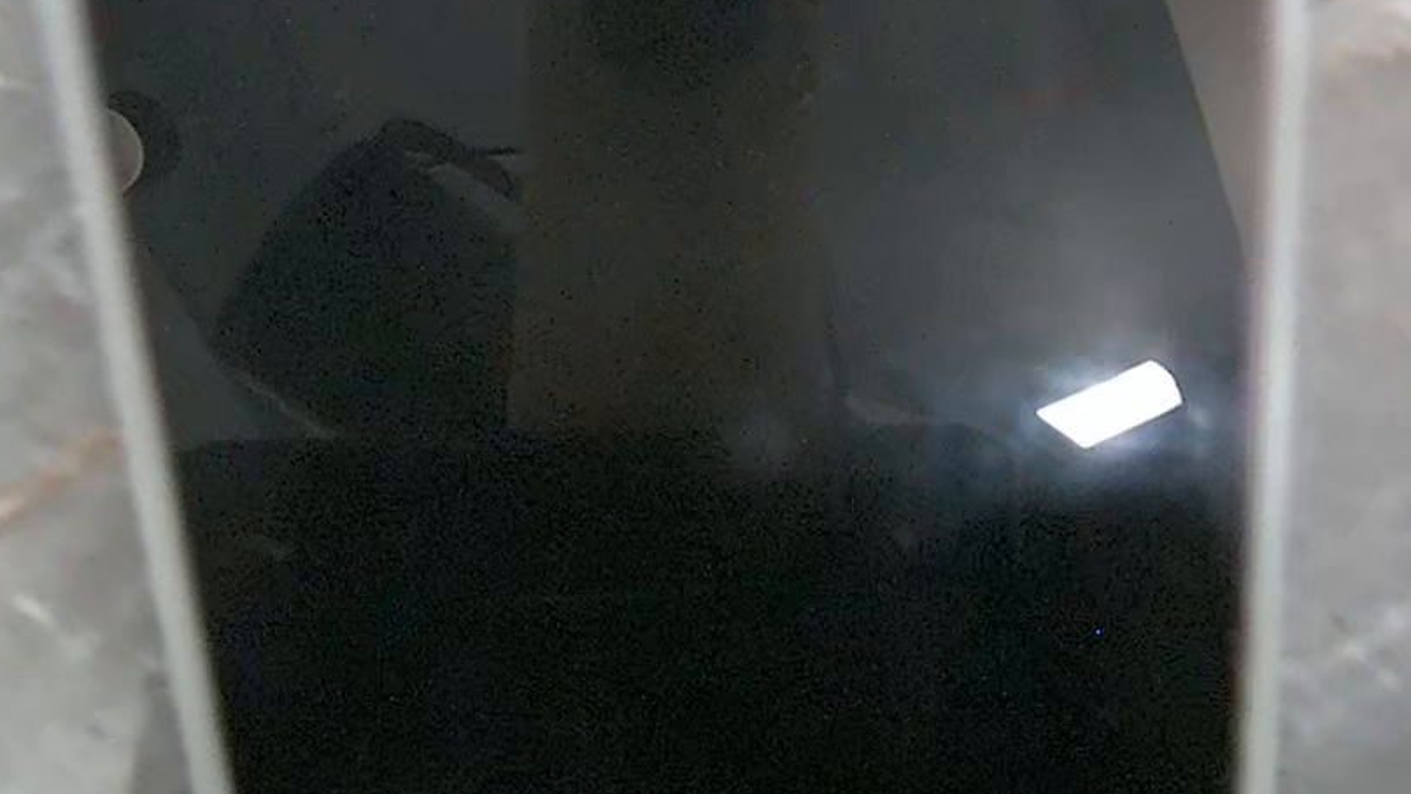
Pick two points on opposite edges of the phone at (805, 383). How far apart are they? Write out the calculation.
Physical span ≈ 8.5 cm
Endpoints: (116, 395), (1281, 375)
Span in pixels = √((1281 - 116)² + (395 - 375)²) = 1165 px
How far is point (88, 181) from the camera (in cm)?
8.2
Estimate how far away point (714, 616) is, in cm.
8.9
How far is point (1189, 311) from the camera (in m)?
0.085
